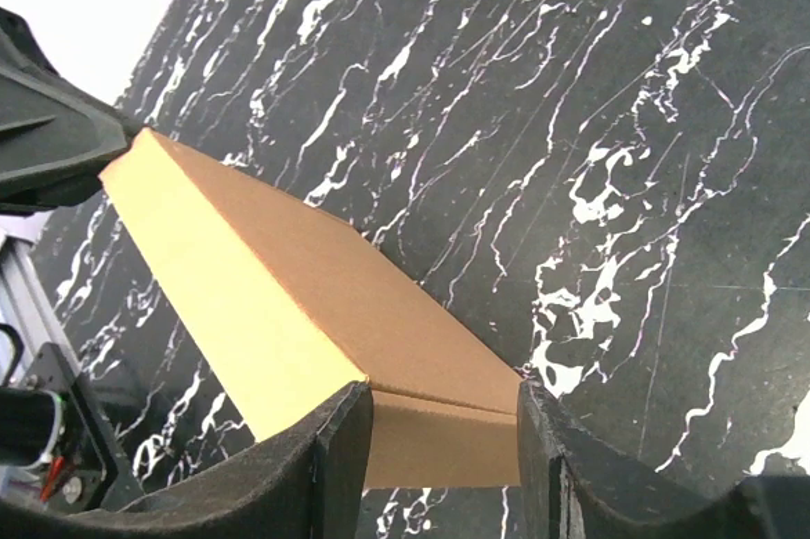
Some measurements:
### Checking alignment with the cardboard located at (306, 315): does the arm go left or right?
Left.

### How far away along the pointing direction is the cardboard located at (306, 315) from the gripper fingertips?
0.034 m.

